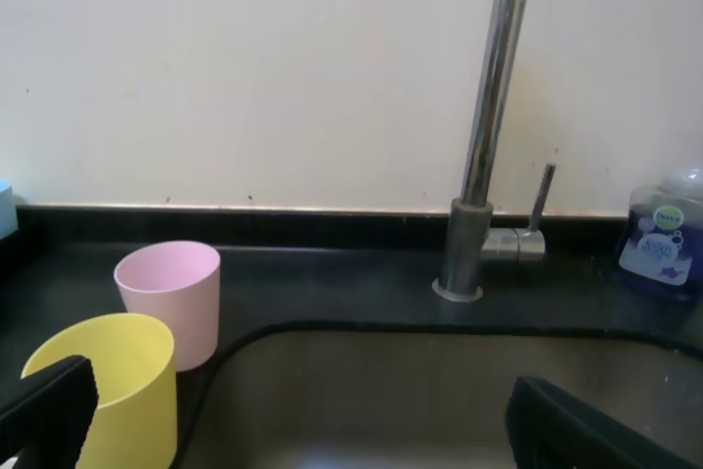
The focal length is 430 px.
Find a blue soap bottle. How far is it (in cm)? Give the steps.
Location: (669, 242)
Edges: (656, 295), (687, 168)
Size in the image = √((687 − 656)² + (295 − 168)²) = 131 px
Physical size ≈ 12.8 cm
Depth = focal length × physical size ÷ size in the image = 430 × 12.8 ÷ 131 = 42.0 cm
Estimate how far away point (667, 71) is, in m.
0.441
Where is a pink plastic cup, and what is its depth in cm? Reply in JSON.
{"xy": [168, 272], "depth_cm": 34.3}
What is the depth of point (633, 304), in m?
0.417
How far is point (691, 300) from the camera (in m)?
0.421
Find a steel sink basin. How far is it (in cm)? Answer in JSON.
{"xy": [327, 399], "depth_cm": 33.8}
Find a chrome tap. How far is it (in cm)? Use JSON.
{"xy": [475, 242], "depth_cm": 39.5}
